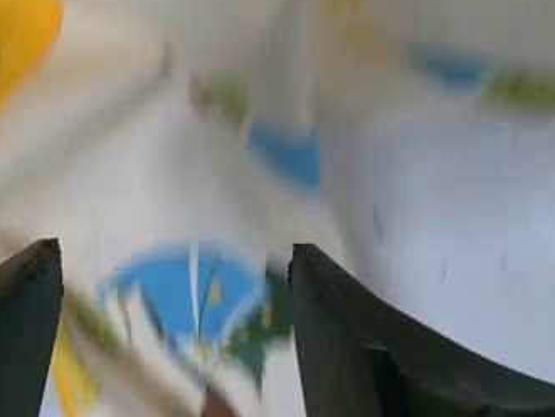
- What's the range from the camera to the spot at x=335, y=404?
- About 3.9 in from the camera.
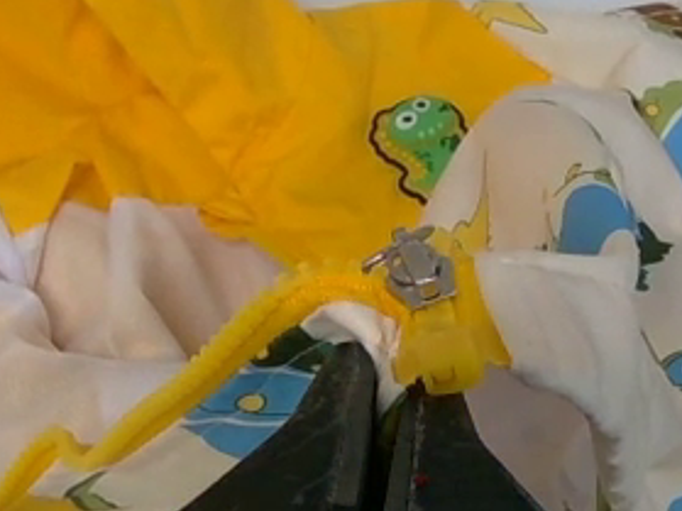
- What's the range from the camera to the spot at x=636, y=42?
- About 15.9 in from the camera.
